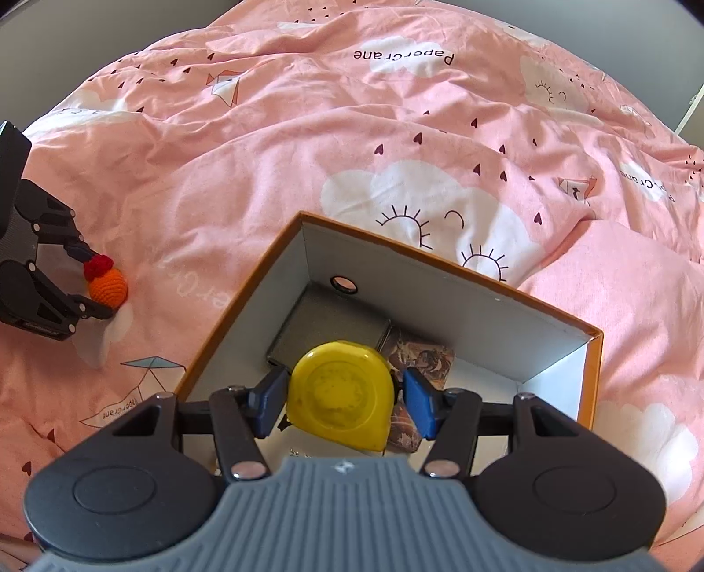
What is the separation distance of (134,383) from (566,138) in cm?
64.6

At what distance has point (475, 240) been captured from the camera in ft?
0.979

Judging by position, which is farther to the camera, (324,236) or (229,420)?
(324,236)

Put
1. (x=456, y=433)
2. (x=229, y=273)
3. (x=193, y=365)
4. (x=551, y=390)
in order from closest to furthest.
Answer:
(x=456, y=433) < (x=193, y=365) < (x=551, y=390) < (x=229, y=273)

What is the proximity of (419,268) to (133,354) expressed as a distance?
24.4 centimetres

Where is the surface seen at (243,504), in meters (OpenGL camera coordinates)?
(-0.018, -0.036, -0.046)

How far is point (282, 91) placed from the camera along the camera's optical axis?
0.355 metres

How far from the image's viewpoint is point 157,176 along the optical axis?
12.15 inches

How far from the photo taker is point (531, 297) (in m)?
0.169

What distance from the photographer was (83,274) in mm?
242

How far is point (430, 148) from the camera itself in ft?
1.022

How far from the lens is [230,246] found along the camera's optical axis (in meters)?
0.274

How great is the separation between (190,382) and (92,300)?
0.579ft

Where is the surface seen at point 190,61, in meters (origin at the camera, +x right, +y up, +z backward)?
(-0.258, 0.388, -0.380)

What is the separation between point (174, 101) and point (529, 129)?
50.8 centimetres

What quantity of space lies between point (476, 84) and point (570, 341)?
1.370ft

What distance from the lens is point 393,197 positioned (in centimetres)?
29.8

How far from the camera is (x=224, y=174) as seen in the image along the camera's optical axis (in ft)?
0.990

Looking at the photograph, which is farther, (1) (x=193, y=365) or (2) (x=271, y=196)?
(2) (x=271, y=196)

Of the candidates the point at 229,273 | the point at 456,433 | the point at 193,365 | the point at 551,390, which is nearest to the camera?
the point at 456,433

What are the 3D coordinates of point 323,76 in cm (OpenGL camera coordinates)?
(-3.5, 32.0, -38.9)

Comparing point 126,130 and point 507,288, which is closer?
point 507,288

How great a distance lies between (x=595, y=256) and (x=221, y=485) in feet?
1.144
